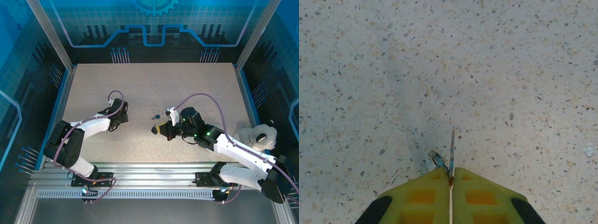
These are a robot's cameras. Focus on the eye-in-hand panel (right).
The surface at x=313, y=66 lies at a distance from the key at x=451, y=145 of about 11.3 cm.
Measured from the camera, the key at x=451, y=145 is 12.6 cm away.
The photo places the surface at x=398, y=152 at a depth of 12.4 cm.
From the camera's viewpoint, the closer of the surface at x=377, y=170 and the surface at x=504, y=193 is the surface at x=504, y=193.
